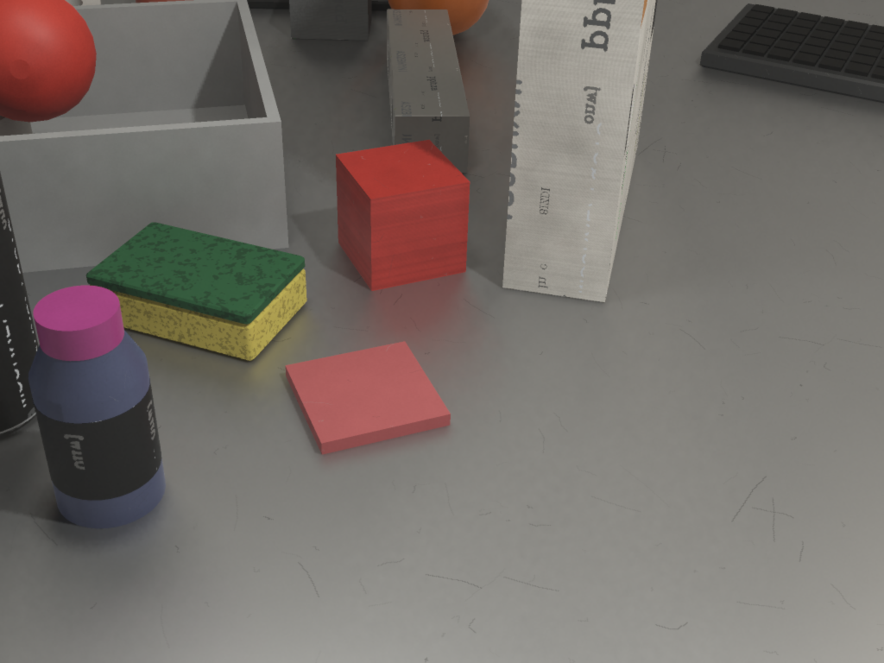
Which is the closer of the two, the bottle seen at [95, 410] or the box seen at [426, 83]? The nearer one is the bottle.
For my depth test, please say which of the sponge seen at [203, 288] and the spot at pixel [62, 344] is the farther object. The sponge seen at [203, 288], I'd say.
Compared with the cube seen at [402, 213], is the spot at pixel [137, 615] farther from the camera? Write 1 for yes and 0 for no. 0
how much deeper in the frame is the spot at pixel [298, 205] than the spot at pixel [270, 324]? Approximately 4.8 in.
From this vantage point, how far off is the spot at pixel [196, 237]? Depth: 22.4 in.
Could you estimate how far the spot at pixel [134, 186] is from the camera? It's about 22.7 in away.
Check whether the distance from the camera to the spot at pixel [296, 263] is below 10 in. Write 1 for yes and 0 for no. 0
